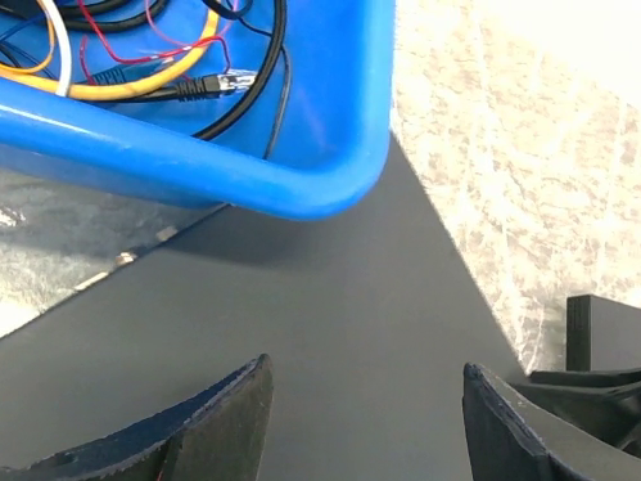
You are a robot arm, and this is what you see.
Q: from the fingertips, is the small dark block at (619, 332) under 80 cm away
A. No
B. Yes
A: B. Yes
